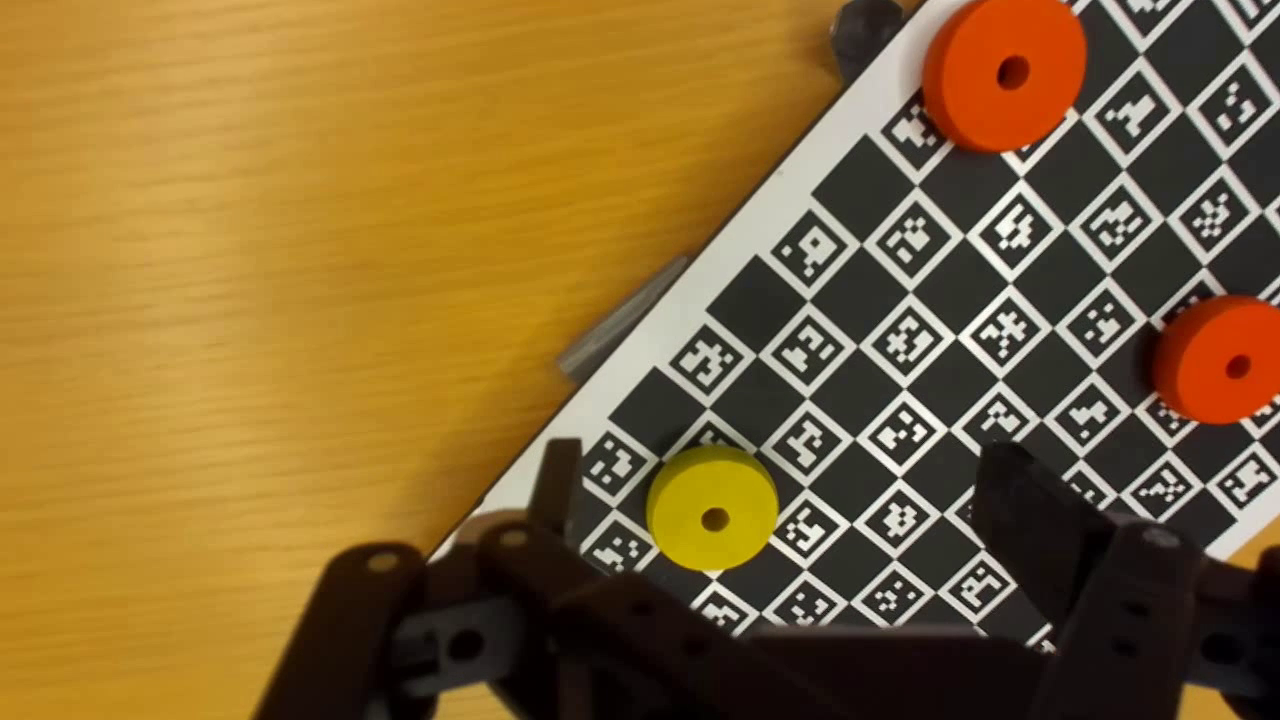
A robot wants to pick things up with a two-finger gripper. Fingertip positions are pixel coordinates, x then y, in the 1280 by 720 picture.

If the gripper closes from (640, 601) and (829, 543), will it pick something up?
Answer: No

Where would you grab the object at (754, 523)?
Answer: [[612, 536], [805, 466]]

